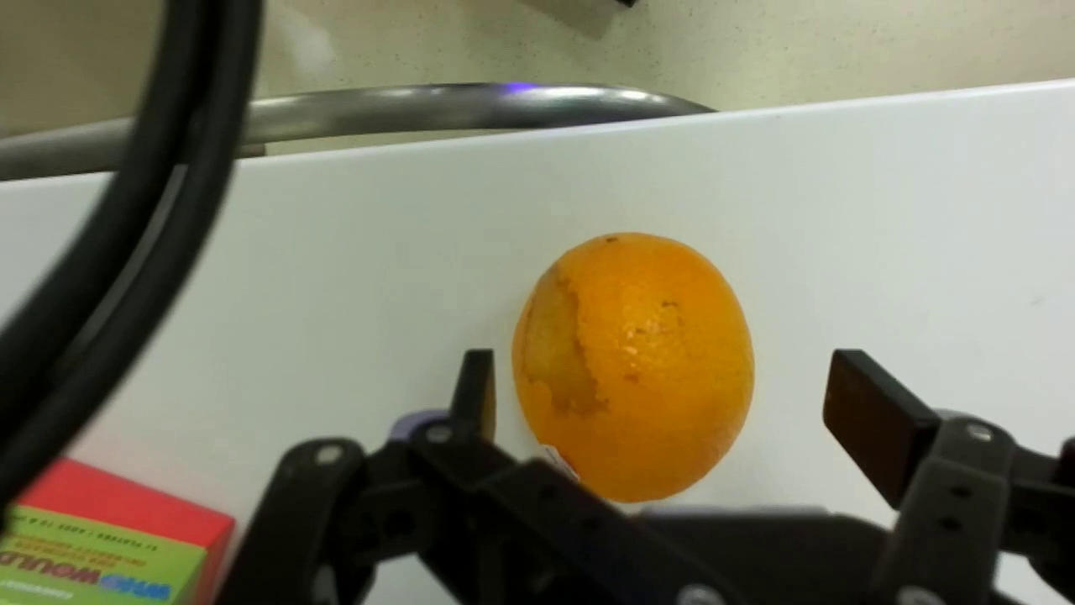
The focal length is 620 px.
From where this photo was taken, how far away is the round orange fruit (mm)? Answer: The depth of the round orange fruit is 179 mm.
Planning a pinch grasp: is the round orange fruit narrower than the 170 mm finger gap? Write 1 for yes and 0 for no. Answer: 1
